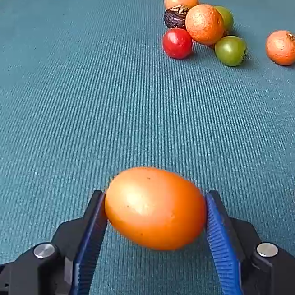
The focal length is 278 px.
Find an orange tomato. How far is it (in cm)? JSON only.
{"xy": [155, 207], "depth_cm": 10.2}
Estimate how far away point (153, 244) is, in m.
0.103
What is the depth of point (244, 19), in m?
0.345
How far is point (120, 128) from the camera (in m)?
0.191
